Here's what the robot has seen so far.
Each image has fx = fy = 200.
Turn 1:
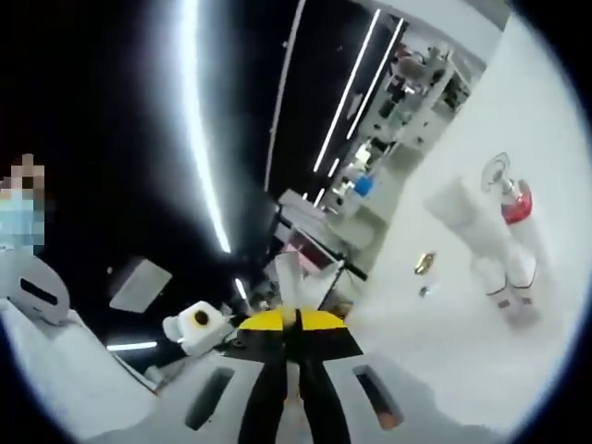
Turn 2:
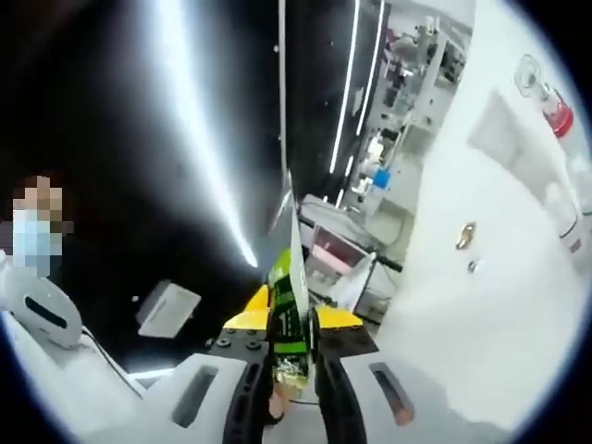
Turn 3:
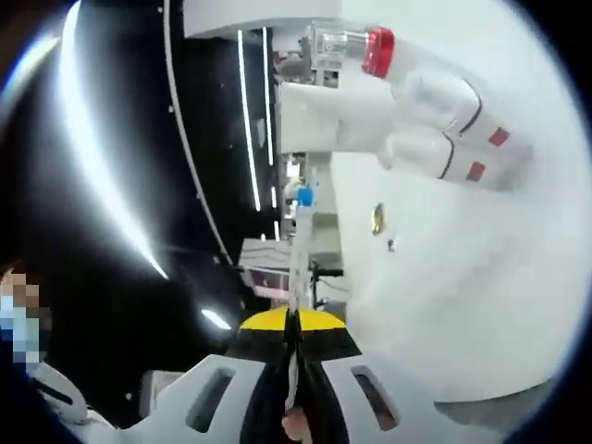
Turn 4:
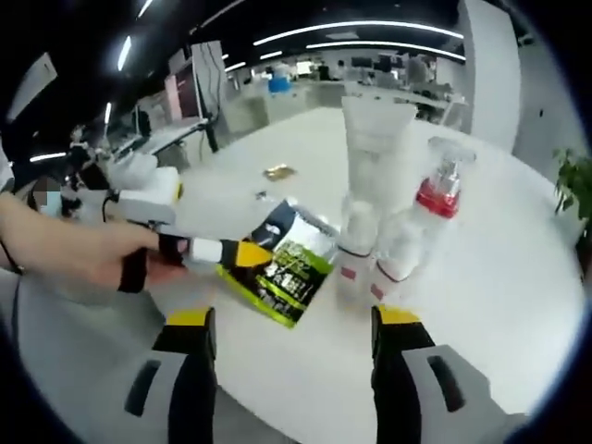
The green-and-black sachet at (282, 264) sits 24 cm from the camera.
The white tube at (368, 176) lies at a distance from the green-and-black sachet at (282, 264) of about 15 cm.
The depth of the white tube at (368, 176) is 16 cm.
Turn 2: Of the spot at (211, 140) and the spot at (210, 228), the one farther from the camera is the spot at (210, 228).
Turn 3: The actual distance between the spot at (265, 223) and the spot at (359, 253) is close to 512 cm.
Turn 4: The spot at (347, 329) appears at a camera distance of 18 cm.
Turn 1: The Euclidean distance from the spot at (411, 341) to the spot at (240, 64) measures 282 cm.
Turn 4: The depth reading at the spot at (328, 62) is 332 cm.
